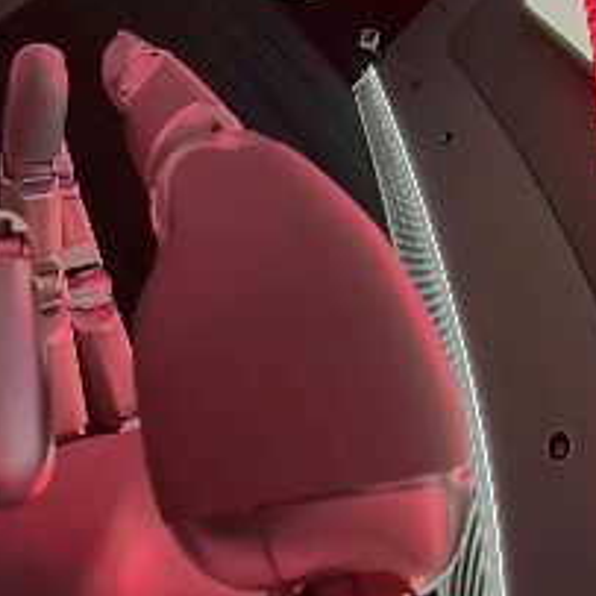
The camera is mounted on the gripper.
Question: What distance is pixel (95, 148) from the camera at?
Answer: 67.8 centimetres

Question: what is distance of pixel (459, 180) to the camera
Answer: 199.2 centimetres

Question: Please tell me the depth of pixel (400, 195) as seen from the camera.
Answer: 222.6 centimetres

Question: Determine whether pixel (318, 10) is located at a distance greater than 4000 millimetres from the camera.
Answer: no

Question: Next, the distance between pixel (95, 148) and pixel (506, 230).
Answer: 169.4 centimetres

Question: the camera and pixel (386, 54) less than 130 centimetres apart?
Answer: no

